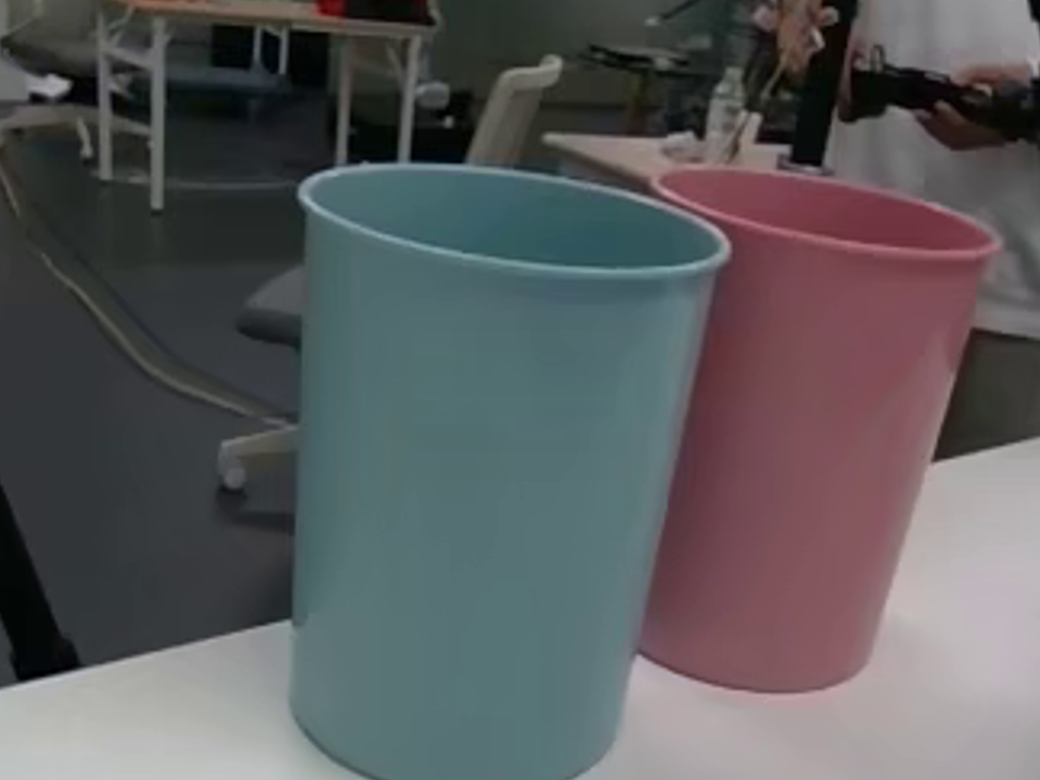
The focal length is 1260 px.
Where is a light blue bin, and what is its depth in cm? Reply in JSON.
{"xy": [492, 422], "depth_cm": 38.8}
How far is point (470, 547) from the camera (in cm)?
41.2
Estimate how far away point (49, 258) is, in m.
3.500
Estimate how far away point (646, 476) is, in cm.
43.2
